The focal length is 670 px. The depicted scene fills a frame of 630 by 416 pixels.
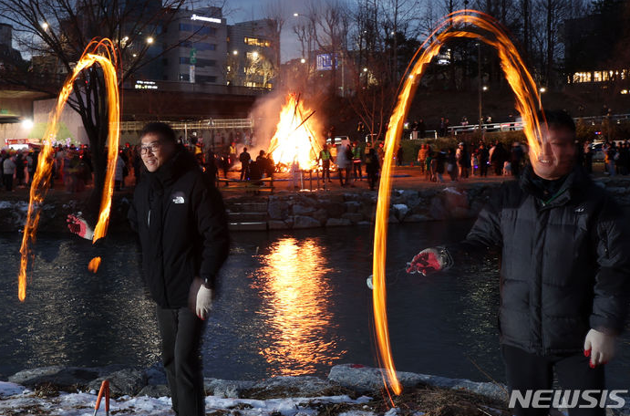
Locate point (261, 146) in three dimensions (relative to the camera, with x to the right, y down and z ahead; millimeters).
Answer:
(-3948, -4517, 49142)

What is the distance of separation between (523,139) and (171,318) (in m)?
40.1

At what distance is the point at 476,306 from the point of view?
9.99 m

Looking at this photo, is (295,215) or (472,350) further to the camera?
(295,215)

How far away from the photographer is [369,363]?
7337mm

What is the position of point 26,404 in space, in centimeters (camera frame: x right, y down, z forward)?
(-229, 156, 532)

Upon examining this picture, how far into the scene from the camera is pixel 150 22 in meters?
24.5

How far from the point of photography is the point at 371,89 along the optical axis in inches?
2041

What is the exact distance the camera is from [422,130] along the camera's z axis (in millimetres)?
46978

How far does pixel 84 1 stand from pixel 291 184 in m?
10.5

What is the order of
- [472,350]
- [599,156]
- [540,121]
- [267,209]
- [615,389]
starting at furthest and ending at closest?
1. [599,156]
2. [267,209]
3. [472,350]
4. [615,389]
5. [540,121]

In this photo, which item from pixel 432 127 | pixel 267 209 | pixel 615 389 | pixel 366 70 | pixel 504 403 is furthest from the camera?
pixel 432 127

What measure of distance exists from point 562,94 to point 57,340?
6830 centimetres

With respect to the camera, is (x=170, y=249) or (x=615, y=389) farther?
(x=615, y=389)

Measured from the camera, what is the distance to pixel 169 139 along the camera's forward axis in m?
4.56

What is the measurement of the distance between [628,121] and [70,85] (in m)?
37.4

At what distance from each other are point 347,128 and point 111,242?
5105cm

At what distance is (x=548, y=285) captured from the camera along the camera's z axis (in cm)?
314

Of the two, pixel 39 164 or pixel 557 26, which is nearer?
pixel 39 164

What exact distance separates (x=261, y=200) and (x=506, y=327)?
1954 centimetres

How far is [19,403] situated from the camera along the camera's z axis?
5.35m

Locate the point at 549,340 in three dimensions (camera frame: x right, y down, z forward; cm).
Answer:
(110, 62, 313)

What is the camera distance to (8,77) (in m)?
23.9
